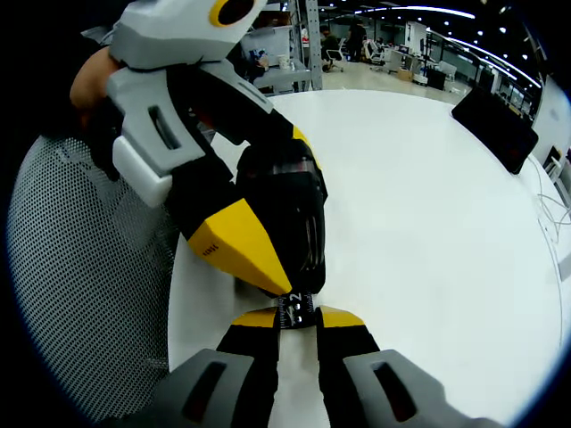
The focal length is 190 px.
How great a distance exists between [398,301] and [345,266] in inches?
2.05

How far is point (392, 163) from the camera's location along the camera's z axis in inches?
7.94

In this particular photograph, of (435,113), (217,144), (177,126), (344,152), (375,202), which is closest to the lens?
(177,126)

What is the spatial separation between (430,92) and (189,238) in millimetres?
4492

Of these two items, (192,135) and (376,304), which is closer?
(192,135)

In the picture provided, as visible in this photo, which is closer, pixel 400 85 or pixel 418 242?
pixel 418 242

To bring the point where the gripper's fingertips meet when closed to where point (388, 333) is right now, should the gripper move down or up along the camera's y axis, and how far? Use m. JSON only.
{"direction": "down", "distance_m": 0.021}

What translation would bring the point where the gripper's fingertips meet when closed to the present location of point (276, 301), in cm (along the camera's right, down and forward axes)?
(-1.6, -0.2, 0.2)

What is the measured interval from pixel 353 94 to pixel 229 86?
14.40 inches

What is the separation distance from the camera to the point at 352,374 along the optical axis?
47 mm

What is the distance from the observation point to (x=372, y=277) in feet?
0.434

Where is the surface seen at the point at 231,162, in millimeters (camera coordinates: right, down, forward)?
(-81, -75, 233)

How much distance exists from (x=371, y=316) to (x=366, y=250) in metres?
0.055

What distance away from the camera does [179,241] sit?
6.69 inches

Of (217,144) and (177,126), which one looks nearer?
(177,126)

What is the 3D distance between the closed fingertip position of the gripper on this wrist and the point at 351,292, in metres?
0.040

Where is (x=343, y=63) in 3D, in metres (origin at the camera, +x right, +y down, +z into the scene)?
(1.282, -3.913, 3.425)

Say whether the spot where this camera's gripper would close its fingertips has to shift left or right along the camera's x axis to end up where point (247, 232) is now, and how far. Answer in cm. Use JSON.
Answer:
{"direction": "left", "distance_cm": 2.2}

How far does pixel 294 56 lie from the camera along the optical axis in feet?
3.192

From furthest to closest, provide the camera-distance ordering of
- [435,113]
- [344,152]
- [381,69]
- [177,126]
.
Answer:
1. [381,69]
2. [435,113]
3. [344,152]
4. [177,126]

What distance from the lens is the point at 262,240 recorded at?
0.257 ft

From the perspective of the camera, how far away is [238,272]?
0.078 m

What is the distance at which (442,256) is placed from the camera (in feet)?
0.428

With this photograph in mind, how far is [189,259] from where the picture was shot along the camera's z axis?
6.19 inches

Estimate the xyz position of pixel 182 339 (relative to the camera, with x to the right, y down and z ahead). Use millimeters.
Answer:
(-92, 100, 114)

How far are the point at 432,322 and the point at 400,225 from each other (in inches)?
3.66

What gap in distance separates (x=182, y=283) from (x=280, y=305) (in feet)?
0.315
